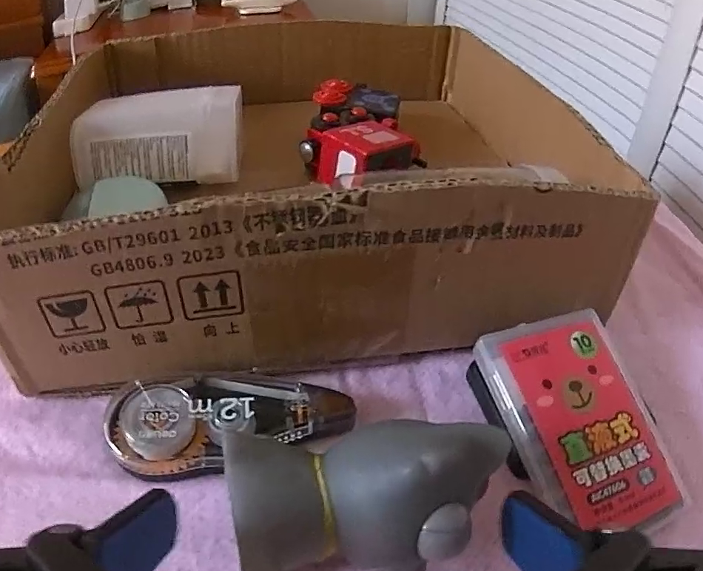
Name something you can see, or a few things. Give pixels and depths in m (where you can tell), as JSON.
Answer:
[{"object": "grey toy animal", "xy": [363, 498], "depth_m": 0.125}, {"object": "red toy train", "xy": [360, 146], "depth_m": 0.245}, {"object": "nightstand", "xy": [185, 9], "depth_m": 0.922}, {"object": "white bottle", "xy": [159, 138], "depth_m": 0.242}, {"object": "cardboard box", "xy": [317, 282], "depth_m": 0.178}, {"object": "correction tape dispenser", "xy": [215, 424]}]

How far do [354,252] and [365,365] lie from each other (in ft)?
0.185

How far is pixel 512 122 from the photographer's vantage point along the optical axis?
296mm

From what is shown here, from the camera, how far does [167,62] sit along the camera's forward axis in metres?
0.339

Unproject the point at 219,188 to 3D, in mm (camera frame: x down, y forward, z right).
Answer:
(-50, 273, -66)

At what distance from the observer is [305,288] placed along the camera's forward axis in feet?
0.584

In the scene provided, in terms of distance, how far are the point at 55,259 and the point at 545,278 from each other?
16.6 centimetres

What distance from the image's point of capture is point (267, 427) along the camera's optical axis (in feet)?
0.583

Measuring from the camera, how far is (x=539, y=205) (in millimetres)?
173

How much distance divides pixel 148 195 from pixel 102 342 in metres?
0.083

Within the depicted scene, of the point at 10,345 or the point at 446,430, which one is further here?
the point at 10,345

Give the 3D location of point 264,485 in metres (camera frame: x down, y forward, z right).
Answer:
(0.049, 0.129, -0.022)

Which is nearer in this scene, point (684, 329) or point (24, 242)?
point (24, 242)

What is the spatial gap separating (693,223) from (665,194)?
5.3cm

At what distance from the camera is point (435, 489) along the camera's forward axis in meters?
0.122

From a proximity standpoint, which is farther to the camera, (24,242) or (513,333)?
(513,333)

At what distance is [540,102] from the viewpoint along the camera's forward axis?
262 mm

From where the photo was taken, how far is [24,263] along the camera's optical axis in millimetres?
147
